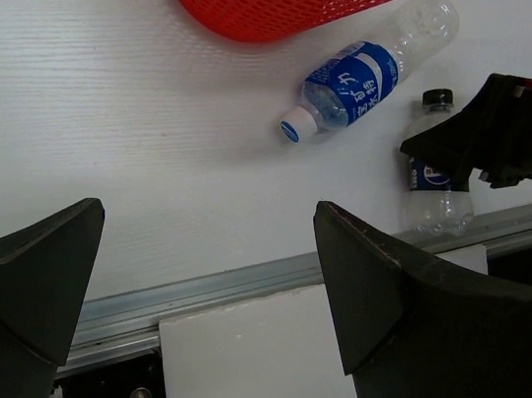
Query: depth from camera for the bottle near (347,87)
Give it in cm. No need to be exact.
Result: 34cm
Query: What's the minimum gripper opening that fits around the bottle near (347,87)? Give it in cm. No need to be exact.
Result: 6cm
